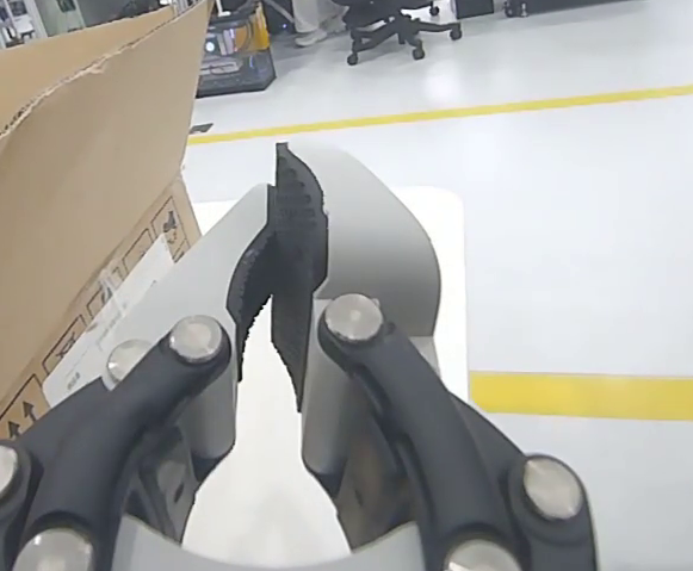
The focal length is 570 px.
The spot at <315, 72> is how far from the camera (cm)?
281.9 cm.

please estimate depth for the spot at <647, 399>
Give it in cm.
113.9 cm.

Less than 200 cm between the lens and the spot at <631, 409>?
Yes.

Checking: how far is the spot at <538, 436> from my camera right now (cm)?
110.6 cm.

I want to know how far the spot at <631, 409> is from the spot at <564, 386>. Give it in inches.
4.6 in.

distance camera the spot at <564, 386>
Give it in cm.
118.1 cm.

